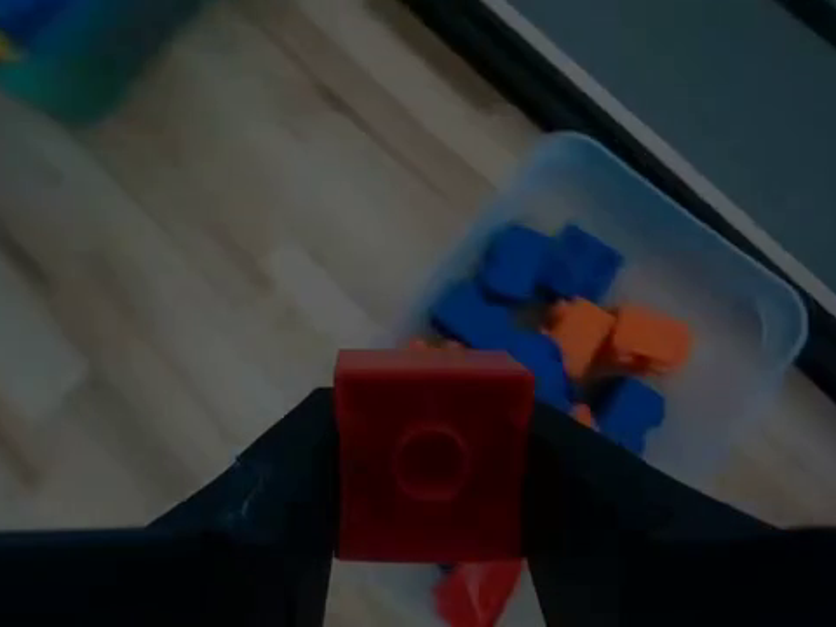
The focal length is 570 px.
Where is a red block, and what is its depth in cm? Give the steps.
Location: (432, 443)
Edges: (339, 451), (524, 466)
Apparent span = sqrt((524 - 339)^2 + (466 - 451)^2) = 186 px
Real span: about 2.9 cm
Depth = focal length * real span / apparent span = 570 * 2.9 / 186 = 8.9 cm
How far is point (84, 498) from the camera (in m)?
0.275
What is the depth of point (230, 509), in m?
0.063
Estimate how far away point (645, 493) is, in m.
0.067
